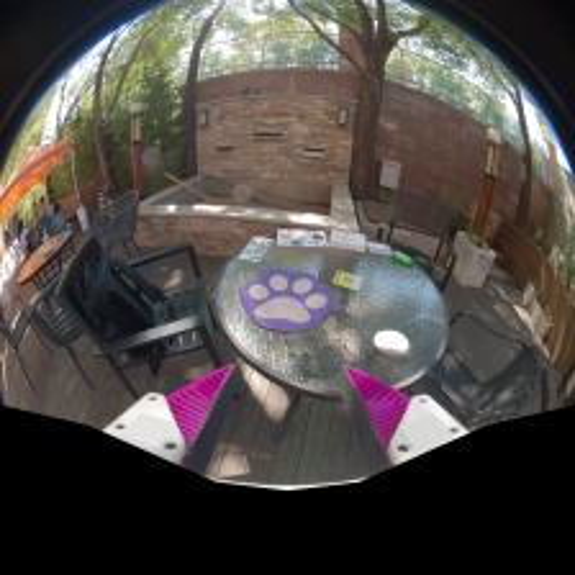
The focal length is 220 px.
distance camera the brick wall at (296, 124)
No need to be exact.
2.7 m
Give a pixel on the small white mouse, and its distance along the optical axis in m.
(391, 340), 0.5 m
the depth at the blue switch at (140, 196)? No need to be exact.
not in the image
Any low stone counter in view? Write 1 for yes and 0 for no.
1
